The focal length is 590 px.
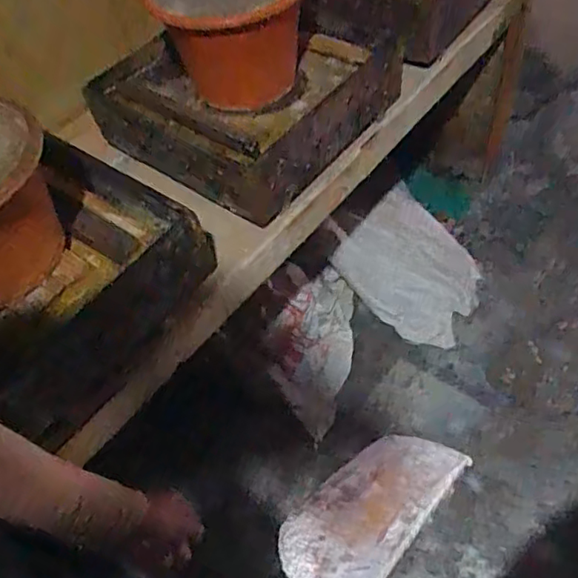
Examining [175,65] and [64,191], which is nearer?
[64,191]

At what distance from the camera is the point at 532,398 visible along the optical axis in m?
1.595

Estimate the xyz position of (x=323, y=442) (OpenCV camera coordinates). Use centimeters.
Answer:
(9.3, 41.5, 159.8)

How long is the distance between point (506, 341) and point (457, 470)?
3.667ft

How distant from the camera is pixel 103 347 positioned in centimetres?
89.0

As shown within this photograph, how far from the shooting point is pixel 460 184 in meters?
2.031

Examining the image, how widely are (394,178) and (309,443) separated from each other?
37.72 inches

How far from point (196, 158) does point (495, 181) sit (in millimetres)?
1279

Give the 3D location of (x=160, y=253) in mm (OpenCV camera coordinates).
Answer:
(-194, -53, 893)

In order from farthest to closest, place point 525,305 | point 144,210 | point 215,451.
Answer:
point 525,305 > point 215,451 > point 144,210

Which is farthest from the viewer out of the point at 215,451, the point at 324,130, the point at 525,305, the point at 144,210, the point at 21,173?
the point at 525,305

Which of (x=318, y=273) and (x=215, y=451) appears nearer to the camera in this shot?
(x=215, y=451)

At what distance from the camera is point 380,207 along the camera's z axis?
1844mm

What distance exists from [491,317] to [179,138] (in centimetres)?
109.1

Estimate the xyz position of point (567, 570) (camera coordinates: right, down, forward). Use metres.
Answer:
(0.611, 0.617, 1.299)

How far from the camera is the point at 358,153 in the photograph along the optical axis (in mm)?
1170

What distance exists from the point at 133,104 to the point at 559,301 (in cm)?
133.4

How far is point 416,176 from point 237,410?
1.034 meters

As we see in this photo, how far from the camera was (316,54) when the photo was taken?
1183 millimetres

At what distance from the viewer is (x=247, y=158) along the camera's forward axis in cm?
101.5

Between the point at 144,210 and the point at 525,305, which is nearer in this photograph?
the point at 144,210

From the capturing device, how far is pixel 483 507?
4.684 feet

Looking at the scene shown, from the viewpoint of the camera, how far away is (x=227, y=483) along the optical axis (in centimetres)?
149.0
